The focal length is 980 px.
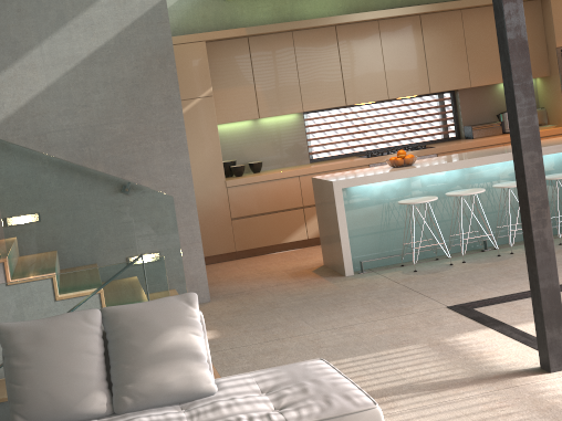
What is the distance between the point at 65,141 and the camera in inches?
336

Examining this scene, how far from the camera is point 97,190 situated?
7.31 metres

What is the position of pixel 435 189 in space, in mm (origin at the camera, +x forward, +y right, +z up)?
(9467, 1491, 207)

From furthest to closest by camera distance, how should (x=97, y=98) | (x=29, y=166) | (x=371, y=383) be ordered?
(x=97, y=98)
(x=29, y=166)
(x=371, y=383)

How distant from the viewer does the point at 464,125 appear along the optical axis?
12.1 metres

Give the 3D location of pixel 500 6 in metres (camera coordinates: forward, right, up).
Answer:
(5.34, 1.21, 1.13)

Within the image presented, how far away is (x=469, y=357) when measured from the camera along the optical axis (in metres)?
6.07

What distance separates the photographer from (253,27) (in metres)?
10.8

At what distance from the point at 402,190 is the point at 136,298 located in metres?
4.57

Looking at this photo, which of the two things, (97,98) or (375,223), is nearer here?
(97,98)

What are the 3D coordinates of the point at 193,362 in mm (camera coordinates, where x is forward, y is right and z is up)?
(4642, -413, -713)

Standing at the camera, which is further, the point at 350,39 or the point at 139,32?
the point at 350,39

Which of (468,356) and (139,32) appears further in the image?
(139,32)

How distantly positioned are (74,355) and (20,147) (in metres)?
3.00

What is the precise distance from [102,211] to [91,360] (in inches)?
113

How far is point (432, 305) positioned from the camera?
7.55 m

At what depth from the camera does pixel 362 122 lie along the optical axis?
1200 centimetres

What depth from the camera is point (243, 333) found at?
7.53 metres

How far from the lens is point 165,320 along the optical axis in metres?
4.67

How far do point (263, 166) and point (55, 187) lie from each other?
15.2 ft

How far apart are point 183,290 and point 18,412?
306 cm

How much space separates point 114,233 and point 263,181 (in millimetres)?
3837

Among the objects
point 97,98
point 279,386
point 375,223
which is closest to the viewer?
point 279,386
